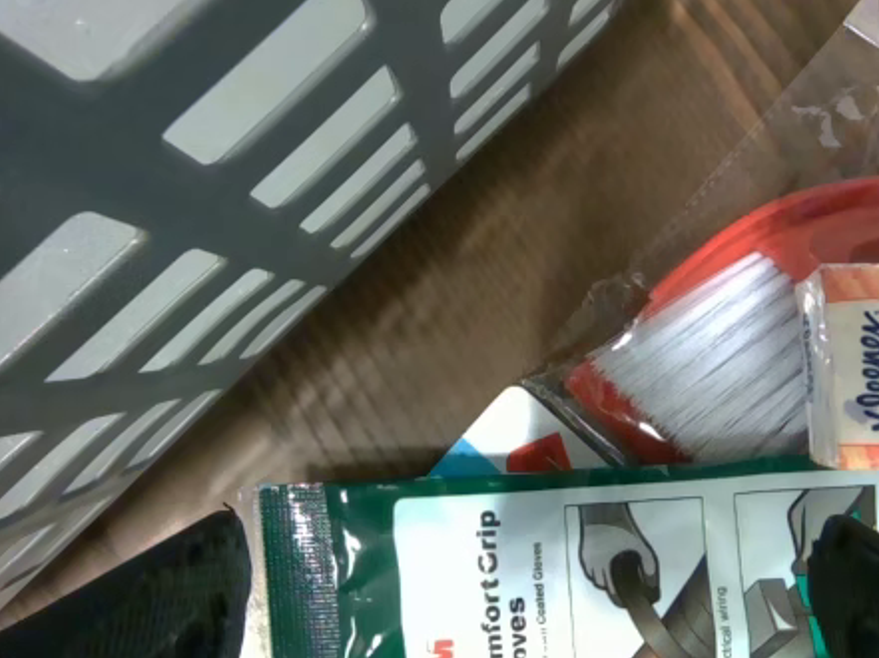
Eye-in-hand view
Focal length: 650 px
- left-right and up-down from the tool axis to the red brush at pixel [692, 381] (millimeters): right: 51 / down: 35
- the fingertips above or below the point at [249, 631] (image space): above
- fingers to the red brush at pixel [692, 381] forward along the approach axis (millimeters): 104
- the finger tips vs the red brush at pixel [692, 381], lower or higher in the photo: lower
